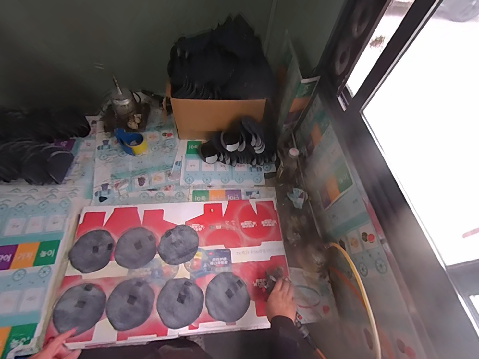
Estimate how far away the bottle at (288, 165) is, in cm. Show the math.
Edge pixels: (289, 147), (288, 182)
True size ~ 15.3 cm
Size in the image = sqrt((289 - 288)**2 + (182 - 147)**2) = 35 px
Focal length ~ 220 px
Depth = focal length * true size / size in the image = 220 * 15.3 / 35 = 96.2 cm
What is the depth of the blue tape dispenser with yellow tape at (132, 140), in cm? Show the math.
Edge pixels: (114, 136), (146, 144)
True size ~ 15.8 cm
Size in the image = sqrt((146 - 114)**2 + (144 - 136)**2) = 33 px
Depth = focal length * true size / size in the image = 220 * 15.8 / 33 = 105.3 cm
